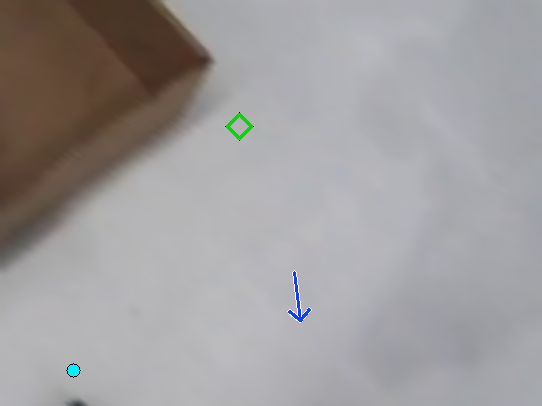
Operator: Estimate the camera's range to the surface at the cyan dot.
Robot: Approximately 35.3 cm
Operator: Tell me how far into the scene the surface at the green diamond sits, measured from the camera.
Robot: Approximately 42.5 cm
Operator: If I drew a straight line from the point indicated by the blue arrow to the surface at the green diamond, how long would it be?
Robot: Approximately 9.7 cm
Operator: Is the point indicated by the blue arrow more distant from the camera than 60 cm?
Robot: No
